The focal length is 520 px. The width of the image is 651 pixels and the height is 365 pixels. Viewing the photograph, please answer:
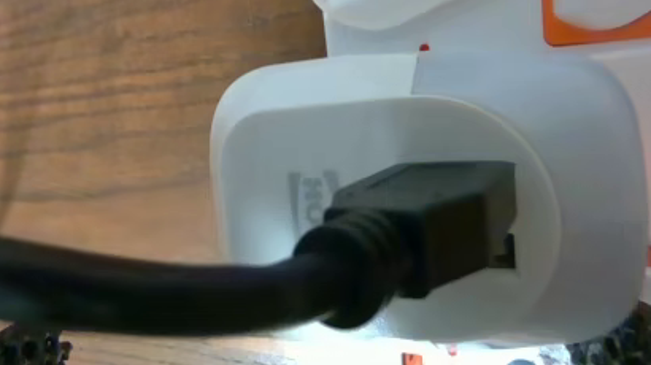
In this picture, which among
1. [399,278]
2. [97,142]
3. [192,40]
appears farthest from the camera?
[97,142]

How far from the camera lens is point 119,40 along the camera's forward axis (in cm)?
15.8

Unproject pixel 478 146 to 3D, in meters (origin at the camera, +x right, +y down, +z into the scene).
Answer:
(0.020, -0.005, 0.069)

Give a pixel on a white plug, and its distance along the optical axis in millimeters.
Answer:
(585,175), 68 millimeters

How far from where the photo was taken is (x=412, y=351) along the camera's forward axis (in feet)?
0.38

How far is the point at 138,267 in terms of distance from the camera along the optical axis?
32 millimetres

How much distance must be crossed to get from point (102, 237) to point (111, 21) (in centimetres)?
7.4

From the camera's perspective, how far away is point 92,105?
16.8 centimetres

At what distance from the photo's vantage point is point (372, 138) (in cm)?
7.4

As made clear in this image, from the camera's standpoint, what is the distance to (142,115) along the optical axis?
0.528ft

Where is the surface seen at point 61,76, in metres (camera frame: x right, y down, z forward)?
(-0.091, -0.036, 0.170)

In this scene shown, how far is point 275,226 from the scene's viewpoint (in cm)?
8.3

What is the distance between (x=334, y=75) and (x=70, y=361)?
178 mm

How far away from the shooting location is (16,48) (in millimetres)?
175

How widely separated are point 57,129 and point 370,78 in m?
0.14

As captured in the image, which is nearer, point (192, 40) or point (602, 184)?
point (602, 184)

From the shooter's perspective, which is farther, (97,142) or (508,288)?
(97,142)

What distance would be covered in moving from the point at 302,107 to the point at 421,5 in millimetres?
37
